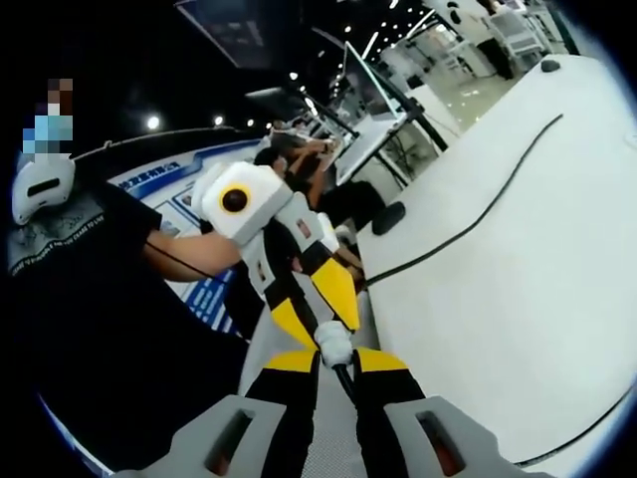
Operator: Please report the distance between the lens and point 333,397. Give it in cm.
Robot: About 24.0 cm.
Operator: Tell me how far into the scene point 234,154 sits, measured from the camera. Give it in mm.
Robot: About 2957 mm.
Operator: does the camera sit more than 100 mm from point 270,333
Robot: Yep.
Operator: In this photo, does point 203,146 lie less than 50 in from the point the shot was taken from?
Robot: Nope.
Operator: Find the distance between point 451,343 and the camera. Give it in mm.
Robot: About 200 mm.
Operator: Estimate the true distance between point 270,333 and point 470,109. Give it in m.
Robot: About 3.262 m.
